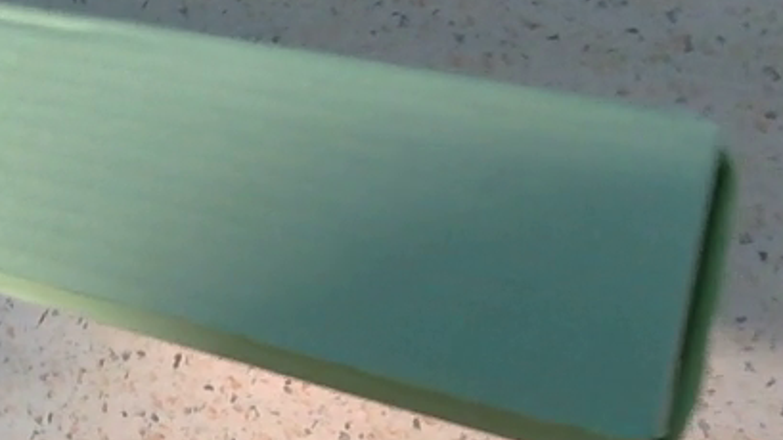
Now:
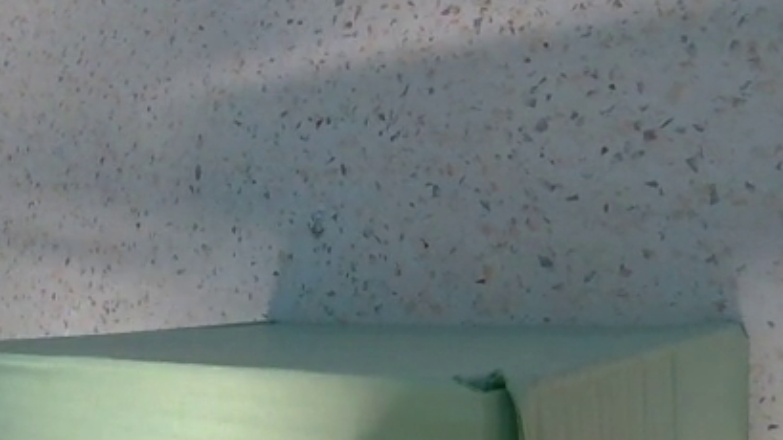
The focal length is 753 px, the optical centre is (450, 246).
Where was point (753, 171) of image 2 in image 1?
[724, 27]
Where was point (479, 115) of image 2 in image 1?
out of view
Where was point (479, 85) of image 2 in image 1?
out of view
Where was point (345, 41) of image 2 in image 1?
out of view
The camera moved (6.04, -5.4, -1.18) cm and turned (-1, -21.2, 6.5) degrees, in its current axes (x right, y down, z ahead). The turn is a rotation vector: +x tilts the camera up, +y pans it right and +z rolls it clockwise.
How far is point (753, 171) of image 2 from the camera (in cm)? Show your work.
In image 1: (724, 27)
Lens distortion: small
Corrected for the turn = (724, 27) rotated by (1, 21.2, -6.5) degrees = (1073, -98)
Shift in x = 1073 - 753 = 320 px
Pixels from centre = 1073 - 450 = 623 px
Depth = (focal length * move right - pixels from centre * move ahead) / shift = (753 * 6.04 - 623 * (-1.18)) / 320 = (4548.12 - (-735.14)) / 320 = 5283.26 / 320 = 16.5 cm
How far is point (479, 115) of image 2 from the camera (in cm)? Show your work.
In image 1: out of view, so can't triangulate
Estimated depth: about 20.6 cm
